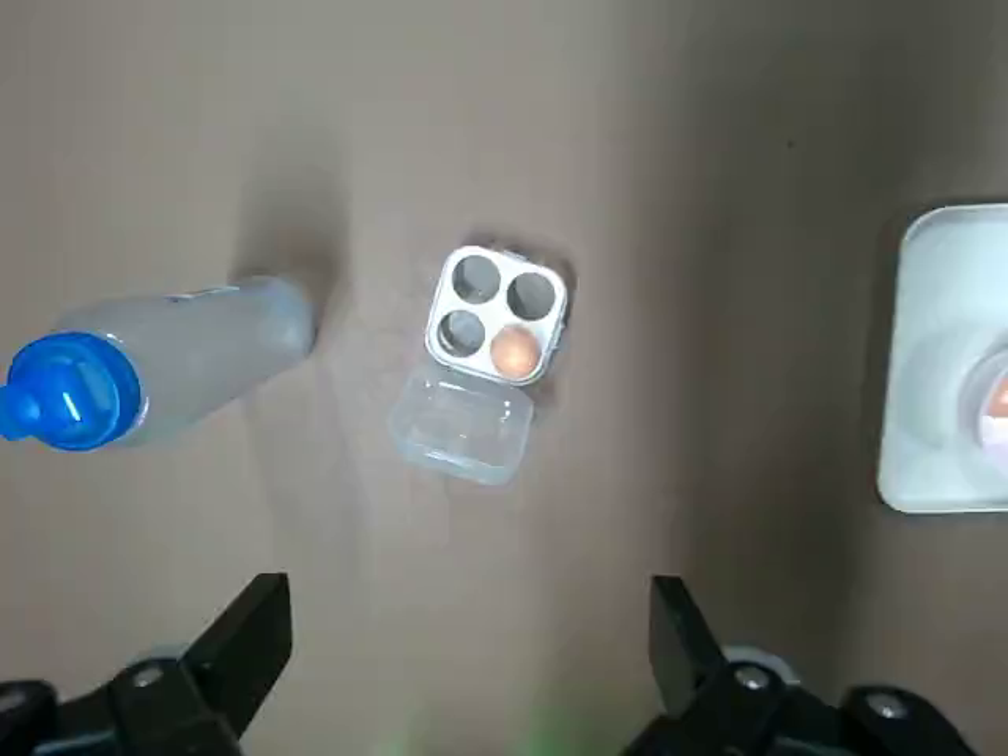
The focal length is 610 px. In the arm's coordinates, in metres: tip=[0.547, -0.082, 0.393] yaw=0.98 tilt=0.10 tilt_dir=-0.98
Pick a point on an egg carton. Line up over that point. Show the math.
Egg carton: pixel (492, 290)
Going straight down, the gripper lands at: (520, 355)
Offset right in the image ≈ -0.026 m
Offset up in the image ≈ 0.049 m
Image right, in the arm's axes = (cos(yaw), sin(yaw)) = (cos(0.98), sin(0.98)) = (0.557, 0.830)
Image up, in the arm's axes = (-sin(yaw), cos(yaw)) = (-0.830, 0.557)
Move = offset right * image right + offset up * image up = -0.026 * (0.557, 0.830) + 0.049 * (-0.830, 0.557) = (-0.055, 0.006) m
Target = tip + move = (0.547, -0.082) + (-0.055, 0.006) = (0.492, -0.076) m
Distance to move = sqrt((-0.055)^2 + 0.006^2) = 0.055 m
Lined up to begin with (within 0.02 m)? 0.055 >= 0.02, so no
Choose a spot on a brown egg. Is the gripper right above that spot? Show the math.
Brown egg: pixel (512, 347)
Going straight down, the gripper lands at: (520, 355)
Offset right in the image ≈ -0.007 m
Offset up in the image ≈ 0.006 m
Image right, in the arm's axes = (cos(yaw), sin(yaw)) = (cos(0.98), sin(0.98)) = (0.557, 0.830)
Image up, in the arm's axes = (-sin(yaw), cos(yaw)) = (-0.830, 0.557)
Move = offset right * image right + offset up * image up = -0.007 * (0.557, 0.830) + 0.006 * (-0.830, 0.557) = (-0.009, -0.002) m
Target = tip + move = (0.547, -0.082) + (-0.009, -0.002) = (0.538, -0.084) m
Distance to move = sqrt((-0.009)^2 + (-0.002)^2) = 0.009 m
Lined up (within 0.02 m)? 0.009 < 0.02, so yes
